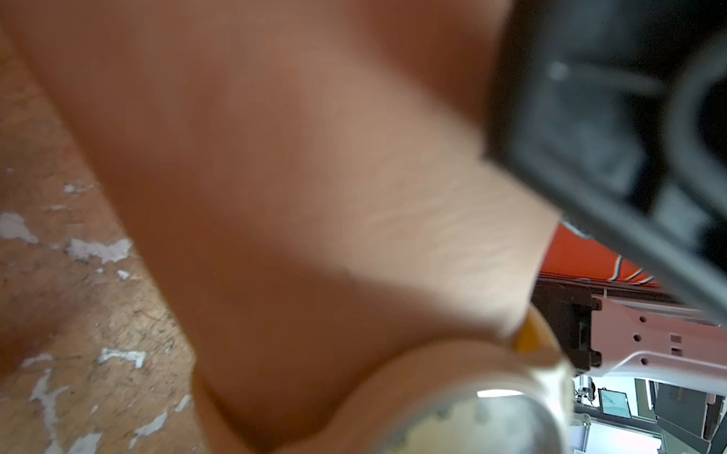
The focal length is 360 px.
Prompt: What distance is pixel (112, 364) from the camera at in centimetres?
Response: Around 12.0 centimetres.

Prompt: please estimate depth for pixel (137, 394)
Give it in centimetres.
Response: Around 12.7 centimetres.

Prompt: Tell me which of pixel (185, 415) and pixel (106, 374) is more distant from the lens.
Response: Pixel (185, 415).

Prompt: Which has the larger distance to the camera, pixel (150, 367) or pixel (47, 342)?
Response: Pixel (150, 367).

